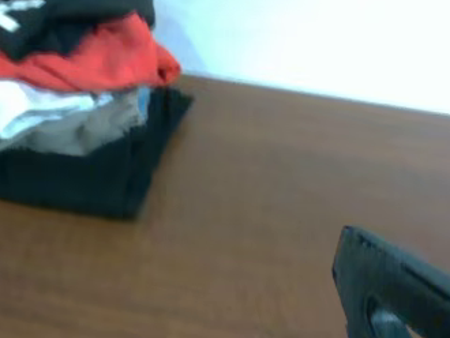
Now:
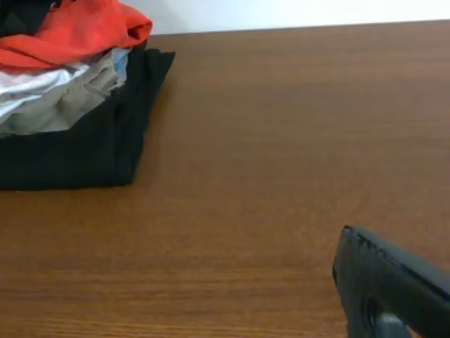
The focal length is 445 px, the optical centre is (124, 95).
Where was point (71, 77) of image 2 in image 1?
[94, 104]
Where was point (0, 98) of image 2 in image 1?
[25, 114]
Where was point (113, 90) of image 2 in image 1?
[133, 128]
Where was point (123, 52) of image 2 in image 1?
[147, 90]
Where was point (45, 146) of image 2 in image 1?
[59, 168]
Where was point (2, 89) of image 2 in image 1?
[28, 105]
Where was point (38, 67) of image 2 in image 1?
[65, 89]
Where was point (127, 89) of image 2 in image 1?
[146, 128]
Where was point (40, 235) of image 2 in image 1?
[39, 254]
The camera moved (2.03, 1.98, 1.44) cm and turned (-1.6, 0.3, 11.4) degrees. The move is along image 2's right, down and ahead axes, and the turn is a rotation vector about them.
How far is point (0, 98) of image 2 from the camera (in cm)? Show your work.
In image 1: (25, 114)
Lens distortion: small
With the camera's turn undone = (25, 114) rotated by (1.6, -0.3, -11.4) degrees = (27, 121)
Disparity in x = 27 − 0 = 27 px
Pixels from centre = 27 − 124 = -97 px
Depth = (focal length × move right − pixels from centre × move ahead) ÷ disparity = (445 × 2.03 − (-97) × 1.44) ÷ 27 = (903.35 − (-139.68)) ÷ 27 = 1043.03 ÷ 27 = 38.6 cm
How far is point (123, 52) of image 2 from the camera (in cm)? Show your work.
In image 1: (147, 90)
Lens distortion: small
With the camera's turn undone = (147, 90) rotated by (1.6, -0.3, -11.4) degrees = (142, 73)
Disparity in y = 73 − 52 = 21 px
Pixels from centre = 73 − 95 = -22 px
Depth = (focal length × move down − pixels from centre × move ahead) ÷ disparity = (445 × 1.98 − (-22) × 1.44) ÷ 21 = (881.1 − (-31.68)) ÷ 21 = 912.78 ÷ 21 = 43.5 cm
